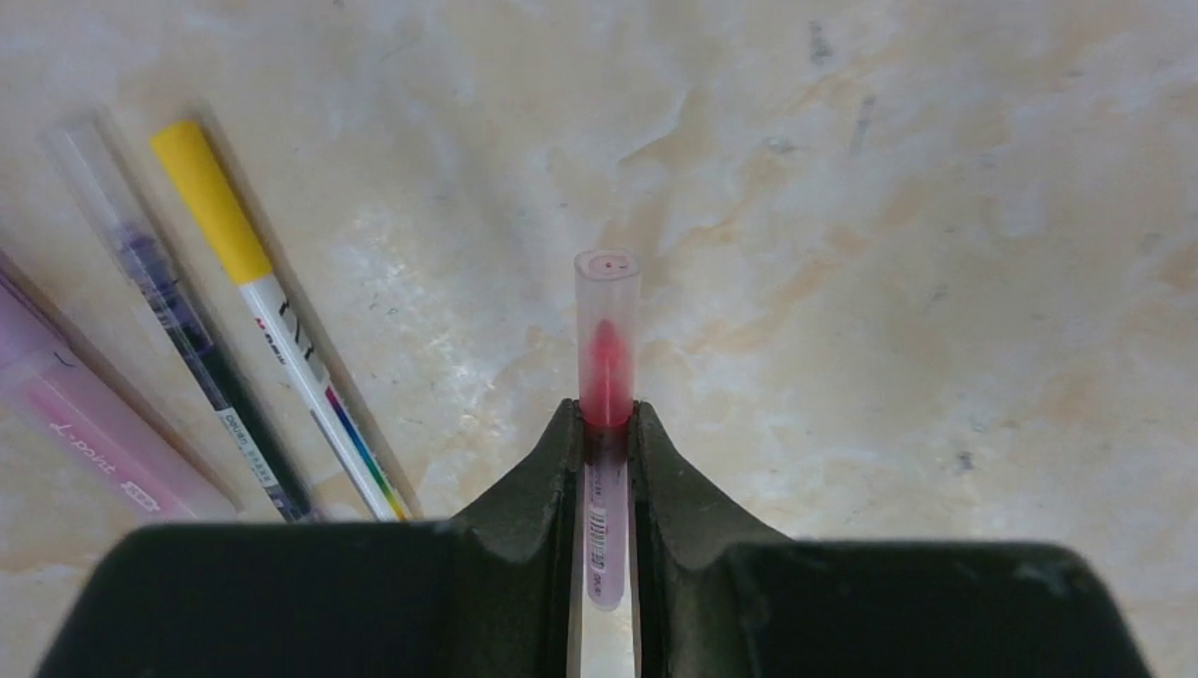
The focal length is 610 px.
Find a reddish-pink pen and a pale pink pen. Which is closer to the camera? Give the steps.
Reddish-pink pen: pixel (605, 269), depth ≈ 11.4 cm
Pale pink pen: pixel (55, 394), depth ≈ 17.4 cm
Depths: 11.4 < 17.4
Closer: reddish-pink pen
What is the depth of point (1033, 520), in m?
0.22
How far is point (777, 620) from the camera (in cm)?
3.3
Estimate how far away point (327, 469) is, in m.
0.20
